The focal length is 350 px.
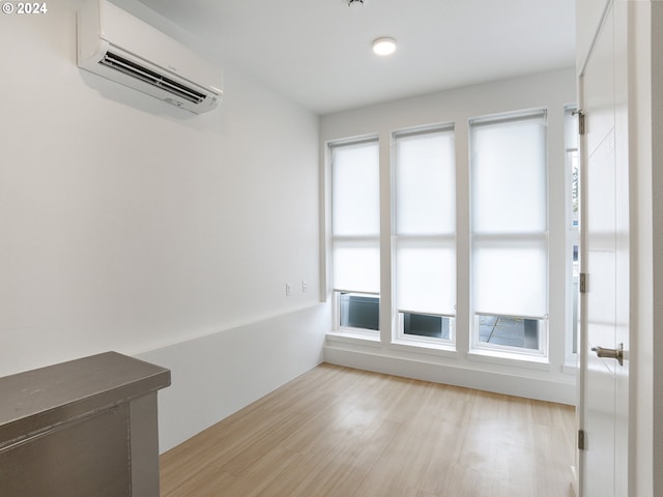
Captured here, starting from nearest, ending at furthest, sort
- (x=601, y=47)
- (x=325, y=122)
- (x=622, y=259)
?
(x=622, y=259) < (x=601, y=47) < (x=325, y=122)

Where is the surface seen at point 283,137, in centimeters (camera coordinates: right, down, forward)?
(-49, -114, 361)

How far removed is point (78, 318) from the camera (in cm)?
196

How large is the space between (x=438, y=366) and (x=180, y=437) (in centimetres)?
242

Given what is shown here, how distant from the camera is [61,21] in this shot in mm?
1887

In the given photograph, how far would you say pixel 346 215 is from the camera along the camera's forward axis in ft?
13.8

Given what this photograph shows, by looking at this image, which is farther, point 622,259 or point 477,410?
point 477,410

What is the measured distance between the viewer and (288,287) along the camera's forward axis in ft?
12.1

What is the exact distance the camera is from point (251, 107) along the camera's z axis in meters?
3.19

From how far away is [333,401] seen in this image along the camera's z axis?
10.4 feet

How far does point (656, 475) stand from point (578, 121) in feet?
5.34

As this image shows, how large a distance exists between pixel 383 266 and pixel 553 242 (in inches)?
63.3

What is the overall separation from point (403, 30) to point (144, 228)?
89.0 inches

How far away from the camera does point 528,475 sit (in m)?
2.14

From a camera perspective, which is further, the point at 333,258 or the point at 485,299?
the point at 333,258

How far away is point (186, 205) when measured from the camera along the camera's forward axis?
259 cm

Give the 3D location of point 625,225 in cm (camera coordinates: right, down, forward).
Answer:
(87, -7, 104)

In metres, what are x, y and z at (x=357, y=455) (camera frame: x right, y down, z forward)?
(0.18, 1.38, 2.36)

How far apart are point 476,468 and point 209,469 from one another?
167 cm

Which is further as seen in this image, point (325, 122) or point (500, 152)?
point (325, 122)

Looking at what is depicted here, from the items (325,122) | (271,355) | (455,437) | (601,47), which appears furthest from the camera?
(325,122)

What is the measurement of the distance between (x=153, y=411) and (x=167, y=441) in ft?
5.13

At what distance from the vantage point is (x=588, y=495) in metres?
1.62
